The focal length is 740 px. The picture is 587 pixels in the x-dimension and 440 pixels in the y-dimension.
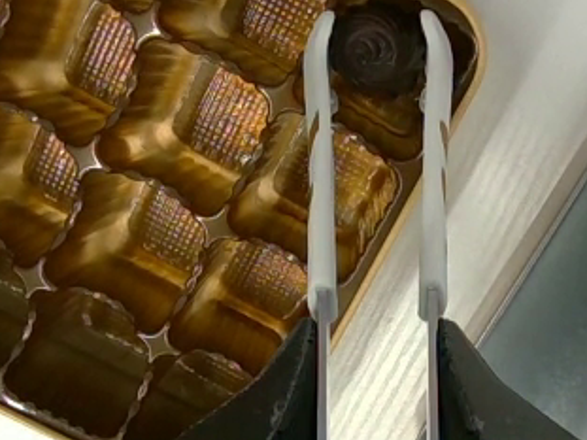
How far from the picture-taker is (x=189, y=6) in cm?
23.4

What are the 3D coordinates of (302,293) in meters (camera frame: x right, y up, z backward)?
(0.004, -0.024, -0.246)

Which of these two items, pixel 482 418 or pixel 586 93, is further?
pixel 586 93

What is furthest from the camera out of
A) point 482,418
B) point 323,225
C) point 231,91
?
point 231,91

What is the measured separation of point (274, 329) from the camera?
24.9cm

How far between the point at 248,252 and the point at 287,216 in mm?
18

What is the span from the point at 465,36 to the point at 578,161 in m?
0.080

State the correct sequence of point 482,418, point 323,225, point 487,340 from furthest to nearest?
point 487,340 → point 323,225 → point 482,418

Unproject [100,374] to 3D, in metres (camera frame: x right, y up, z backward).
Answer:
(-0.063, -0.051, -0.252)

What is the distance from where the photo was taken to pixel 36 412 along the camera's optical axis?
0.253 metres

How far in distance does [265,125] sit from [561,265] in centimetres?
11.9

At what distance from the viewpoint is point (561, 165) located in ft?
0.838

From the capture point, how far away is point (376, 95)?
0.214 metres

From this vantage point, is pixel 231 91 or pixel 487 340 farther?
pixel 487 340

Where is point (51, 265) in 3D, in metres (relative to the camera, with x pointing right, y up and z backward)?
(-0.077, -0.015, -0.249)

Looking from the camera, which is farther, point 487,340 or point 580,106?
point 487,340

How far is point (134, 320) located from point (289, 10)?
111 millimetres

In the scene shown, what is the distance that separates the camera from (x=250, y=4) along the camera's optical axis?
0.232m

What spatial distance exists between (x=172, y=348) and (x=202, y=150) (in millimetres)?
71

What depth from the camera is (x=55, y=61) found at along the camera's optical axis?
24.7 cm

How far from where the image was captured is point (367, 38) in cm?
20.5

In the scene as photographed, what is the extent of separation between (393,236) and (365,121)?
0.118 ft

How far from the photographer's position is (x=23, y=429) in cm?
31.9
